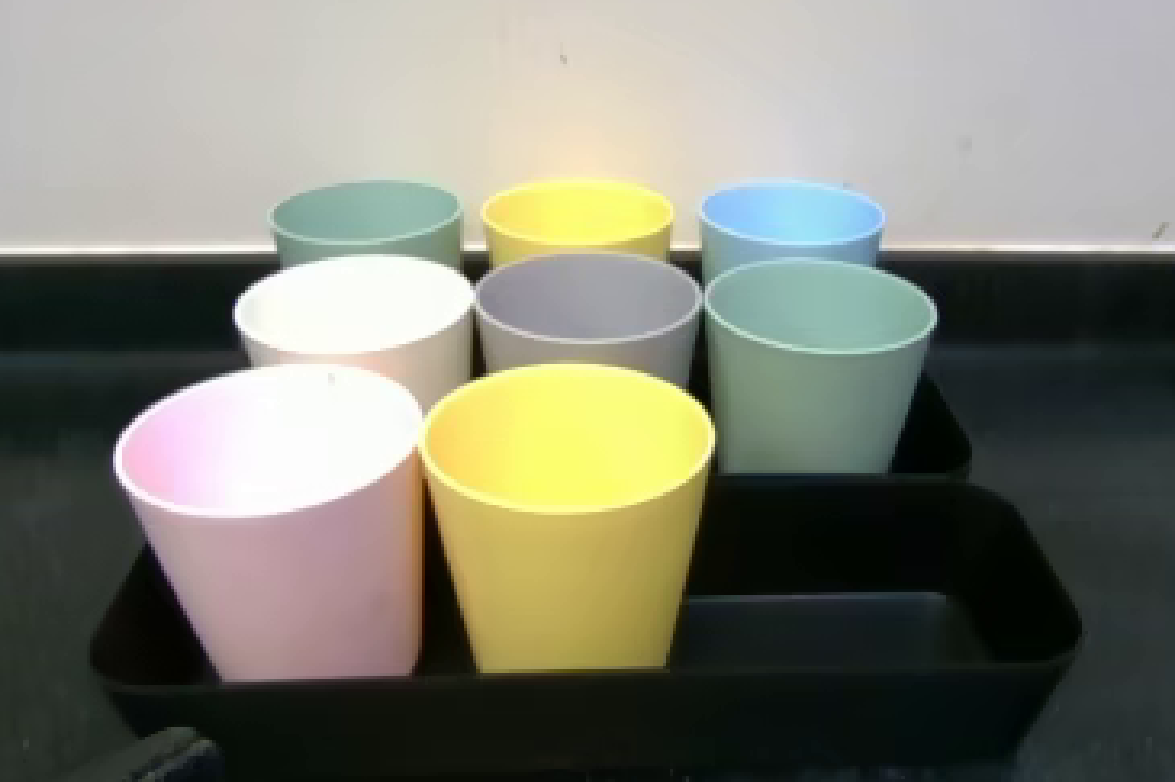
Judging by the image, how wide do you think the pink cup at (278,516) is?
The true width of the pink cup at (278,516) is 2.6 in.
